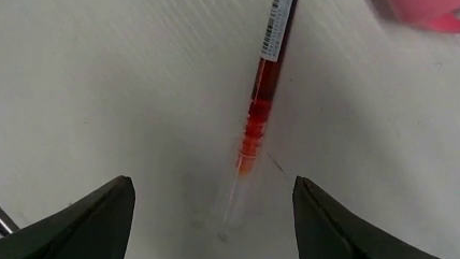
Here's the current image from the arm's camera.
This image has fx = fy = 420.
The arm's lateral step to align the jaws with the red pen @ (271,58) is 0.9 inches right.
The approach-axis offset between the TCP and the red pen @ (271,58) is 2.1 inches.
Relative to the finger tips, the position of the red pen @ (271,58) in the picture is higher.
